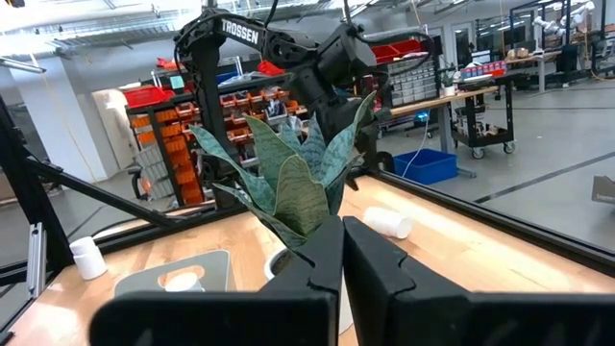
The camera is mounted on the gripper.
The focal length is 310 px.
Q: What's the spatial distance between the bottle at pixel (86,253) and the spiky green plant at pixel (295,193), in centimeters?
A: 51.4 cm
Q: How far does the bottle at pixel (86,253) lie from the point of view of this shot, in centimeters?
A: 56.2 cm
Q: What is the maximum extent of the bottle at pixel (86,253), in centimeters?
A: 7.7 cm
